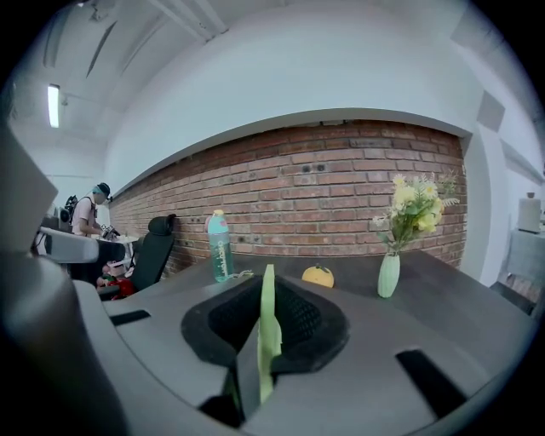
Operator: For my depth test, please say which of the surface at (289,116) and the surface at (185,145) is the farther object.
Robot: The surface at (185,145), by depth.
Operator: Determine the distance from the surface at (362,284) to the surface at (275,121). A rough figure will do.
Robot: Just about 76 cm.
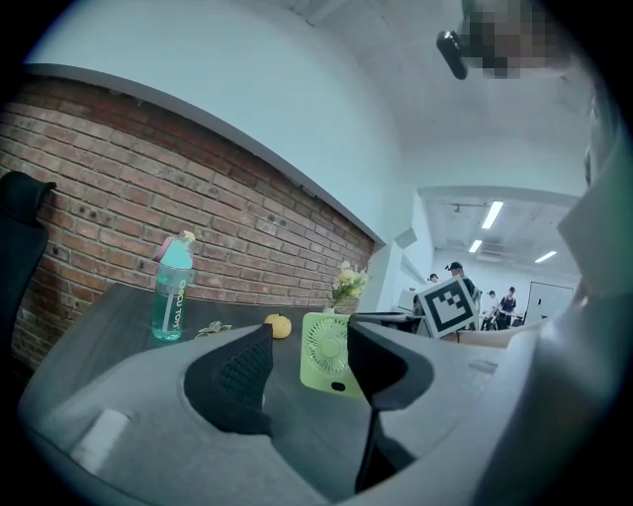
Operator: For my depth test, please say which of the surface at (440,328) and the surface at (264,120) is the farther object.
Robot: The surface at (264,120), by depth.
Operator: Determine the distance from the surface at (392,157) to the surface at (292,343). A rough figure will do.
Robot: Just about 186 cm.
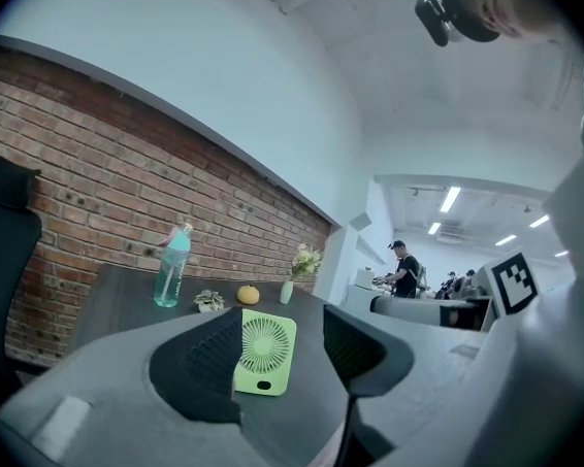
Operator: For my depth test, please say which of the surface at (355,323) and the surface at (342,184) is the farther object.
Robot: The surface at (342,184), by depth.
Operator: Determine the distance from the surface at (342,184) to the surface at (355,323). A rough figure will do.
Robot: Just about 163 cm.
